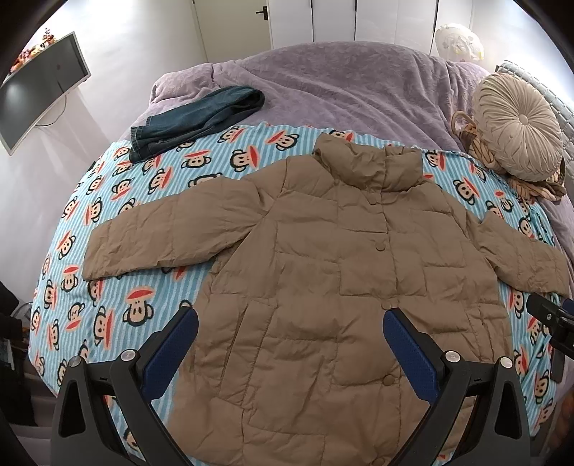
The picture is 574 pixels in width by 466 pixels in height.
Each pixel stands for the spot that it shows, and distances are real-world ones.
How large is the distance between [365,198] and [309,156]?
0.14m

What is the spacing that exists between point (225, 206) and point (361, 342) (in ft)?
1.00

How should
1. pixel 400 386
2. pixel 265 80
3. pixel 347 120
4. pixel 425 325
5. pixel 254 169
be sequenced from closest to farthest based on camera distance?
pixel 400 386 → pixel 425 325 → pixel 254 169 → pixel 347 120 → pixel 265 80

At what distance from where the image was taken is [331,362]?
0.25m

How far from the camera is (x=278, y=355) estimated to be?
263mm

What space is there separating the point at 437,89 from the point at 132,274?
3.643ft

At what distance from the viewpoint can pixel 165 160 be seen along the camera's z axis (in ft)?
1.64

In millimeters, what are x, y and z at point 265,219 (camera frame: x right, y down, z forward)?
(-39, -42, 363)

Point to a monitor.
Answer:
(40, 102)

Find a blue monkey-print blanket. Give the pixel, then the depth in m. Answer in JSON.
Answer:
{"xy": [118, 201], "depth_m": 0.442}

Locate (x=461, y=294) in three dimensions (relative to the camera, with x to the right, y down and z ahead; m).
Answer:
(0.287, 0.083, 0.281)

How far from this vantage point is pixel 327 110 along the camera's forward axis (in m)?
0.59

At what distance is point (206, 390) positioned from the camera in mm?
240

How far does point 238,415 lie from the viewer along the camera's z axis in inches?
8.64

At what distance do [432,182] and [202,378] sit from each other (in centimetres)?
57.0

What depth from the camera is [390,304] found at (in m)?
0.29

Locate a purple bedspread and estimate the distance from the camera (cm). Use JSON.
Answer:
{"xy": [341, 82], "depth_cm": 66.2}

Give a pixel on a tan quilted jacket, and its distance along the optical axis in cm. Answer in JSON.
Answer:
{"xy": [344, 272], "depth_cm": 31.6}

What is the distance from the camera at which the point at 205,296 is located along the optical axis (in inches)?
12.25

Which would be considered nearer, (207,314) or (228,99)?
(207,314)

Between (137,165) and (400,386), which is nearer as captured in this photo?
(400,386)
